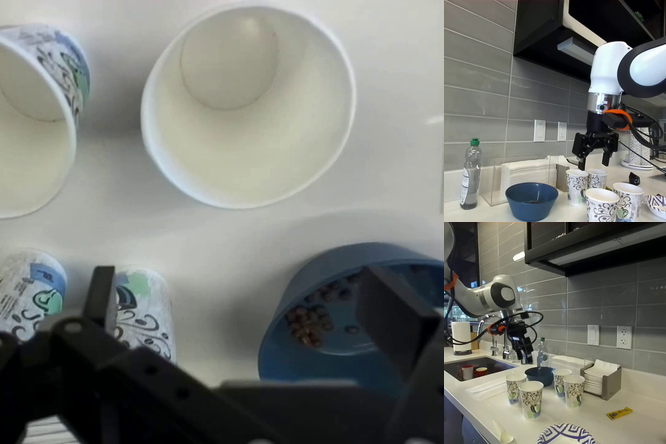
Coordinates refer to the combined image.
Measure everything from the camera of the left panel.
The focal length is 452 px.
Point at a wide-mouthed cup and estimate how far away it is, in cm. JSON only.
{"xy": [251, 105], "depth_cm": 29.5}
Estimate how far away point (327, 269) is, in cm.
31.3
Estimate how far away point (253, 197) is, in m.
0.211
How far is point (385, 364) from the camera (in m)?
0.395
